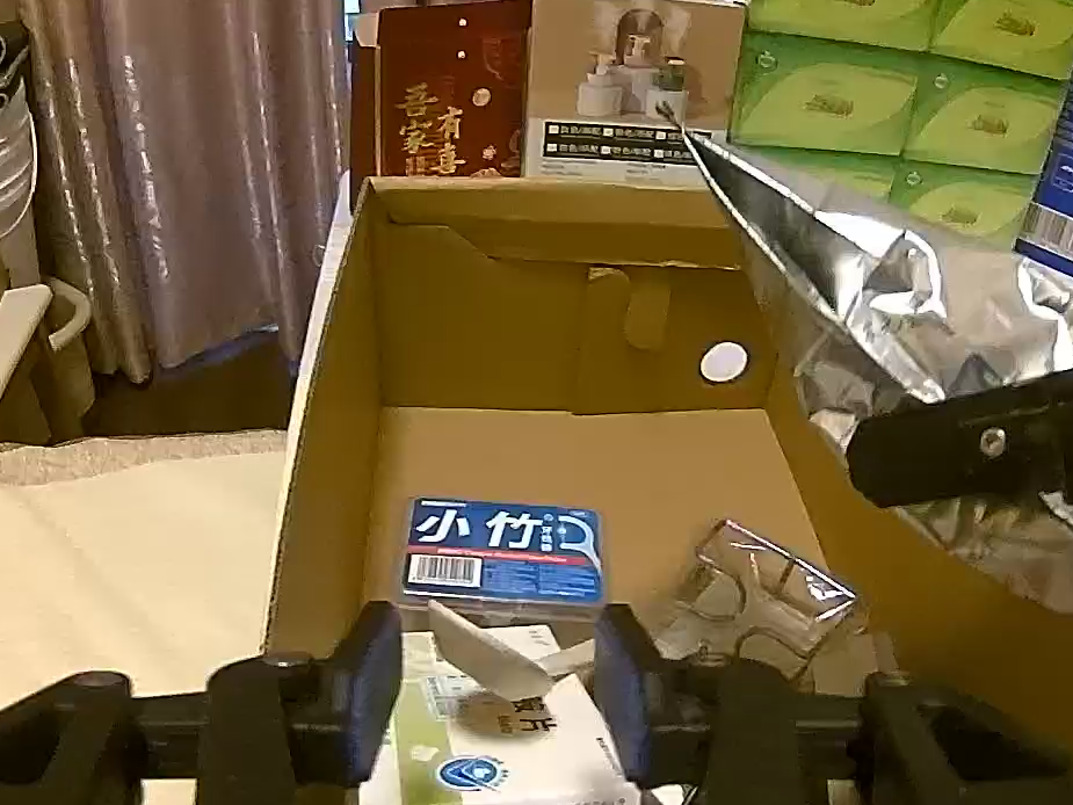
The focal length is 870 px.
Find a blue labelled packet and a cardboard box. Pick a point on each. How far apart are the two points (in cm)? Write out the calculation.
Blue labelled packet: at (516, 556), depth: about 32.6 cm
Cardboard box: at (632, 37), depth: about 48.7 cm
Difference in the image plane: about 29.0 cm
Depth difference = 48.7 - 32.6 = 16.1 cm
Straight-line distance = sqrt(difference in the image plane^2 + depth difference^2) = sqrt(29.0^2 + 16.1^2) = 33.2 cm
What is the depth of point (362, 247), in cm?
34.0
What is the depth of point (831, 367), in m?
0.17
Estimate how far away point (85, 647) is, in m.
0.62
